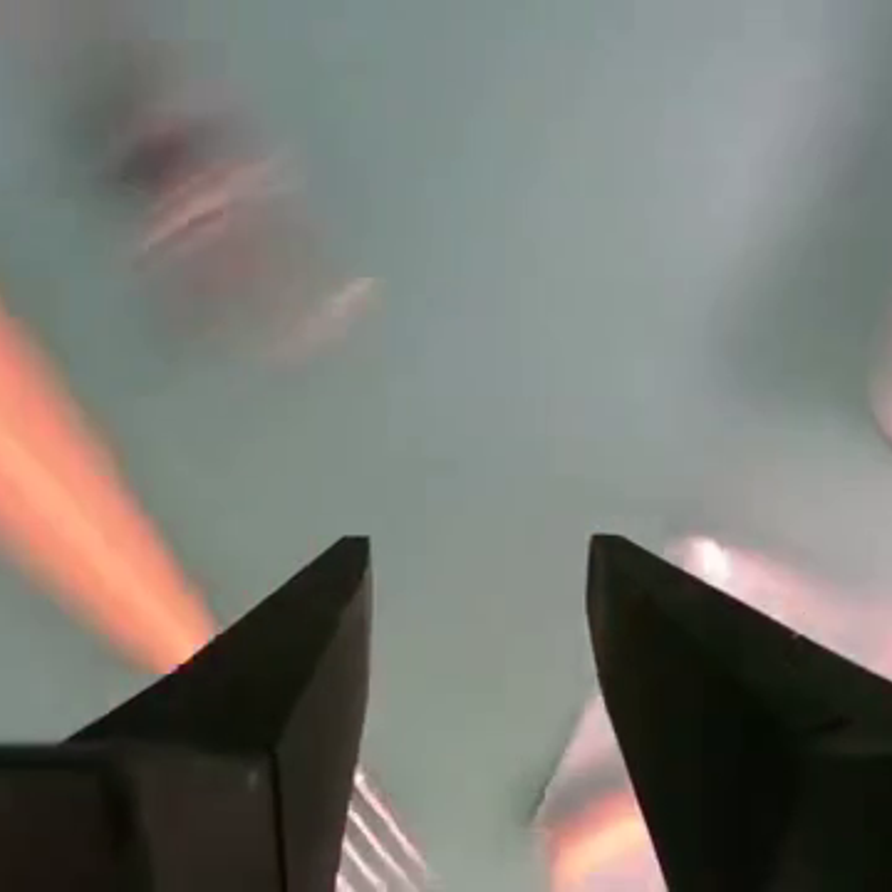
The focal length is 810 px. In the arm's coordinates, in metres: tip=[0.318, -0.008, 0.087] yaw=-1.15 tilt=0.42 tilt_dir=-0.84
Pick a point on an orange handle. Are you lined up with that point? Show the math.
Orange handle: pixel (8, 459)
Where the gripper would land: (301, 423)
Error right in the image ≈ -0.066 m
Error up in the image ≈ -0.001 m
Image right, in the arm's axes = (cos(yaw), sin(yaw)) = (cos(-1.15), sin(-1.15)) = (0.408, -0.913)
Image up, in the arm's axes = (-sin(yaw), cos(yaw)) = (0.913, 0.408)
Move = error right × image right + error up × image up = -0.066 × (0.408, -0.913) + (-0.001) × (0.913, 0.408) = (-0.028, 0.060) m
New position = tip + move = (0.318, -0.008) + (-0.028, 0.060) = (0.290, 0.052) m
Length of the move = √((-0.028)² + 0.060²) = 0.066 m
Lined up (within 0.02 m)? 0.066 ≥ 0.02, so no
